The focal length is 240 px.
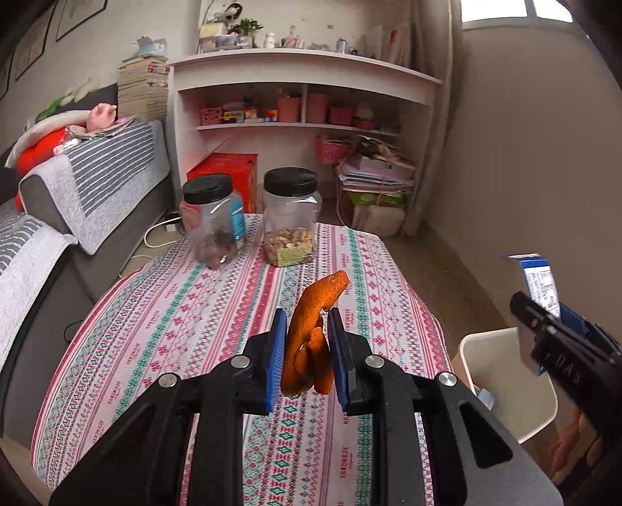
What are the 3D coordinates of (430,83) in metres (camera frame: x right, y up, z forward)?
(0.481, 0.675, 0.646)

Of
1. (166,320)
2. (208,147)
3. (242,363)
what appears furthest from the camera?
(208,147)

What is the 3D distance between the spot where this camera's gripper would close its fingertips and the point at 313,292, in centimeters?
2.2

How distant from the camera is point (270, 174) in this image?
1.311 ft

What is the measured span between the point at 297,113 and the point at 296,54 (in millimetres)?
374

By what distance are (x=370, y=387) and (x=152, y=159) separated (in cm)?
116.2

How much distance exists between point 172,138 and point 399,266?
124.4cm

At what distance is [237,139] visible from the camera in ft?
3.589

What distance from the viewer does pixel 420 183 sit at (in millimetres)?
910

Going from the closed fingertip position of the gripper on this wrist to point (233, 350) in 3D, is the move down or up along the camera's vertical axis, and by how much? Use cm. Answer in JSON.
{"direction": "down", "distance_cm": 9.7}

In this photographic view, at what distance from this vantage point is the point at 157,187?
945 millimetres

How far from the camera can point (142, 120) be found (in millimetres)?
725

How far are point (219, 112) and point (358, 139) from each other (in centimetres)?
64.1

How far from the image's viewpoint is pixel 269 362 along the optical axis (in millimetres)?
77

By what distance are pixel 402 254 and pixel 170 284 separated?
0.884 m

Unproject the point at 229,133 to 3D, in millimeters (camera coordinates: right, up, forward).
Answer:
(-382, 622, 1044)

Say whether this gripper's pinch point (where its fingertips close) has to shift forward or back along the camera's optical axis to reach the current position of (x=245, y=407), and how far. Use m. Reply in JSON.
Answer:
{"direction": "back", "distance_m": 0.068}

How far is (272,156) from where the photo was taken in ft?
3.920

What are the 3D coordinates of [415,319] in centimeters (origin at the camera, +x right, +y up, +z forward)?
(18.7, -10.6, 36.9)

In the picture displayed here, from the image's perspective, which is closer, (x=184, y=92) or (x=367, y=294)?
(x=367, y=294)

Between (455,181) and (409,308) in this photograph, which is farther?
(455,181)

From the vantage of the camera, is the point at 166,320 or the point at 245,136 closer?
the point at 166,320

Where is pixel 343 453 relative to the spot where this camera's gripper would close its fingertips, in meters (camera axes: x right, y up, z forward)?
(0.043, -0.189, 0.072)

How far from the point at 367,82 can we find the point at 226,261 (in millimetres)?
762

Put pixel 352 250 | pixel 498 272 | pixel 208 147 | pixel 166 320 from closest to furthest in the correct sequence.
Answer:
1. pixel 166 320
2. pixel 352 250
3. pixel 498 272
4. pixel 208 147

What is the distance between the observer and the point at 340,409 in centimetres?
25.0

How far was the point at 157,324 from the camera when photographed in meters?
0.324
